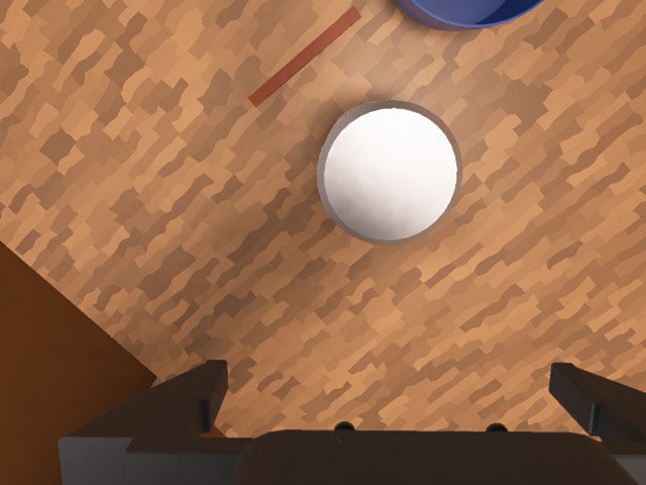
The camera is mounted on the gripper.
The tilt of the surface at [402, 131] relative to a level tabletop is 0 deg.
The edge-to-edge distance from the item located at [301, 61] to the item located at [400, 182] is 4.2 cm.
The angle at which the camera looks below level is 73 deg.
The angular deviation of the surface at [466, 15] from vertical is 90 deg.
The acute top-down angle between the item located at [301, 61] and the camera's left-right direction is 38 deg.
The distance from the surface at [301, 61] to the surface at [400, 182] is 13.7 cm.
